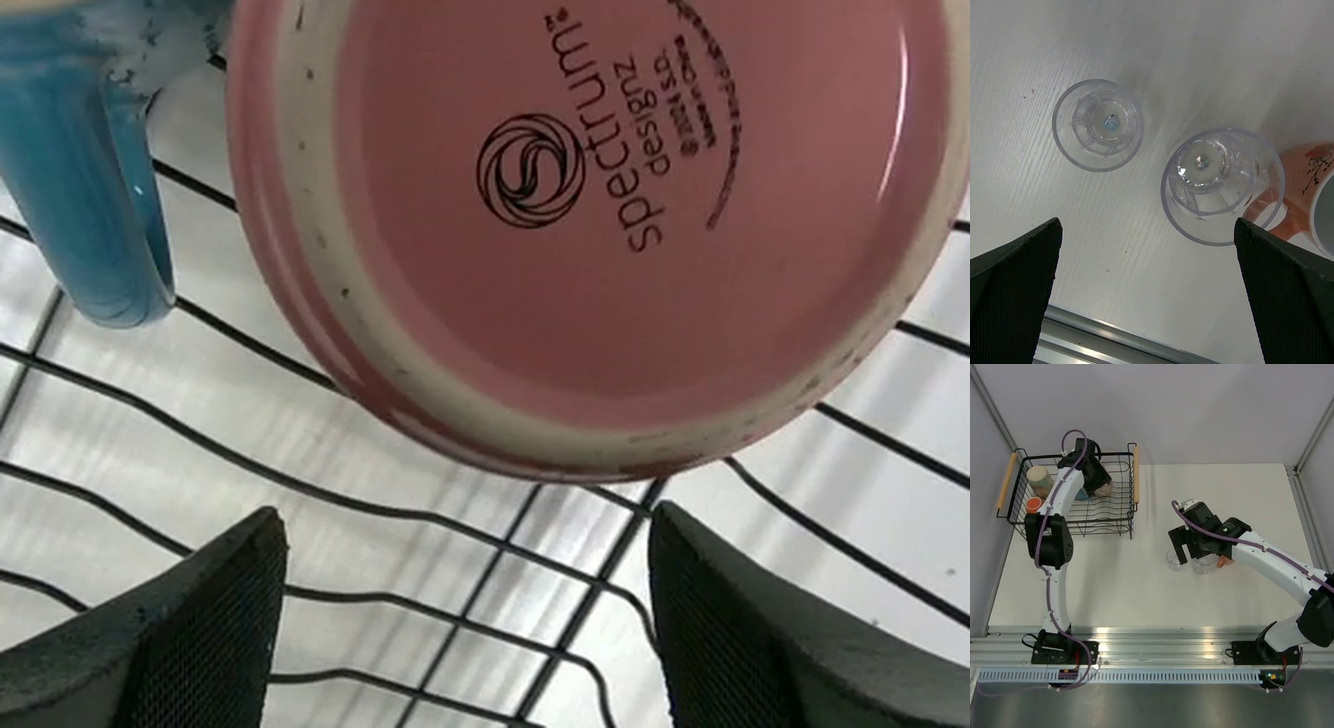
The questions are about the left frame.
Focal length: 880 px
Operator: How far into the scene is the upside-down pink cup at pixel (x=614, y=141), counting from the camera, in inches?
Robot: About 3.6 in
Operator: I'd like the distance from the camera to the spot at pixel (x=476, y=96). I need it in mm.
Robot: About 88 mm
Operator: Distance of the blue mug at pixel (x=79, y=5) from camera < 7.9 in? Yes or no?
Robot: Yes
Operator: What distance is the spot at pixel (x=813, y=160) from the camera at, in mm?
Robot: About 96 mm
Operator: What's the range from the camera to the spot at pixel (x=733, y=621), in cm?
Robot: About 9.8 cm
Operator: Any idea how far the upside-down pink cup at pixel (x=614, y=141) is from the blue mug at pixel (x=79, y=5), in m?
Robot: About 0.056 m
